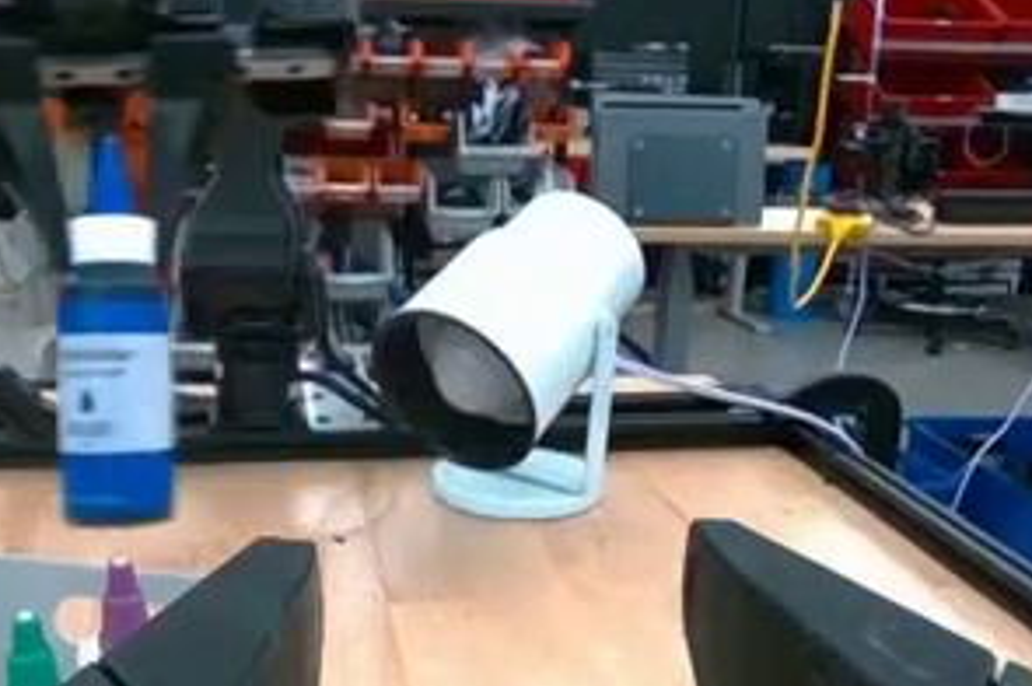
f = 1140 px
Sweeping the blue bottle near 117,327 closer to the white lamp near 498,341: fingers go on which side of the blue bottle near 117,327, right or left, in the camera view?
left
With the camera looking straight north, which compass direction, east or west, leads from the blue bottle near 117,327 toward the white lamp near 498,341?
east
